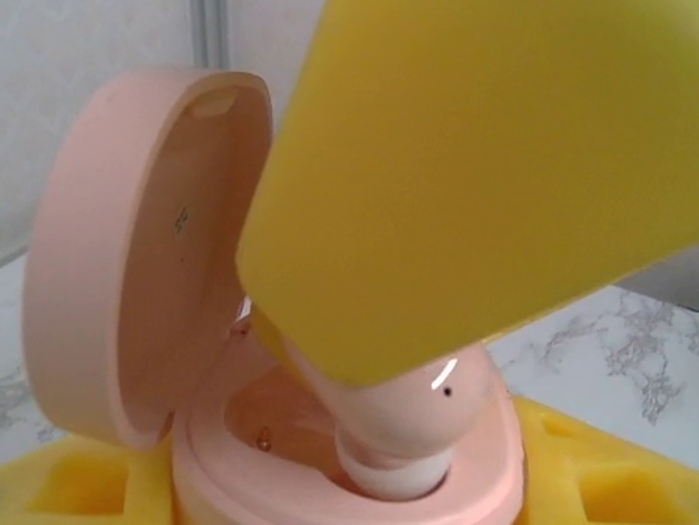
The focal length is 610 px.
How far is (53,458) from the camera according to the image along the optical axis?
6.7cm

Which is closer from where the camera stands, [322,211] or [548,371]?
[322,211]

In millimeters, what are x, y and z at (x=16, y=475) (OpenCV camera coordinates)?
(-35, 22, 64)

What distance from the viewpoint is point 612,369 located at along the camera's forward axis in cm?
55.0

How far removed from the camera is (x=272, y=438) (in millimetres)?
64

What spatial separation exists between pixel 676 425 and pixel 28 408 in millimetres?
517

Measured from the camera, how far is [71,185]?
0.155 ft

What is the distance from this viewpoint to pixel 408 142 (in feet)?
0.124

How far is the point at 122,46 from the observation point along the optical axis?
2.258 ft

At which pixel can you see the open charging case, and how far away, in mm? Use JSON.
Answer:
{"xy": [319, 513], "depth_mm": 52}

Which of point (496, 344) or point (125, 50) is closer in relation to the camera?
point (496, 344)

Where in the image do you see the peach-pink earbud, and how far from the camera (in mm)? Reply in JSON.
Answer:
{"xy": [399, 427], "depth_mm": 48}

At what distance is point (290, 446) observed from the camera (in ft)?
0.207

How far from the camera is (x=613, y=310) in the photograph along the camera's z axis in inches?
24.47

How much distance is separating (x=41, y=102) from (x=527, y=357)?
1.784 ft

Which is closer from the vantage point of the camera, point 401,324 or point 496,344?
point 401,324

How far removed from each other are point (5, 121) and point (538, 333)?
558 millimetres

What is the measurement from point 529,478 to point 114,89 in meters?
0.055

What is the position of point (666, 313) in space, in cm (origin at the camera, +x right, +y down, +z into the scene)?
(32.5, 5.2, 62.3)
